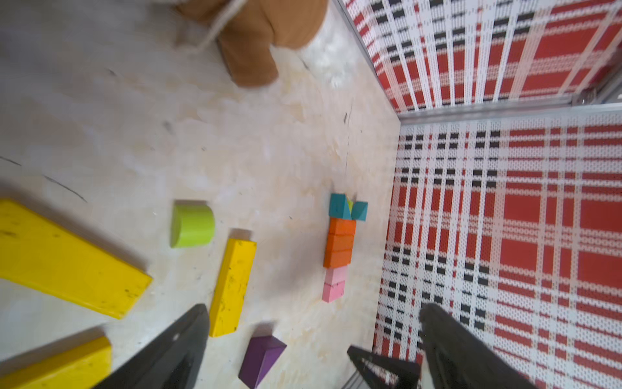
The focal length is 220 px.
how far forward along the gripper's pointing direction is the orange block @ (342, 227) relative to the finger tips Answer: approximately 280 millimetres
how much to nudge the hand left or right for the orange block @ (342, 227) Answer: right by 54 millimetres
How far to the side of the end effector does the lime cylinder lie? Answer: left by 102 millimetres
For alignment with the yellow bar @ (225, 310), what lateral step should the arm take? Answer: left by 89 millimetres
Would the hand remain short of the lime cylinder following a 40 millimetres forward move along its axis? Answer: yes
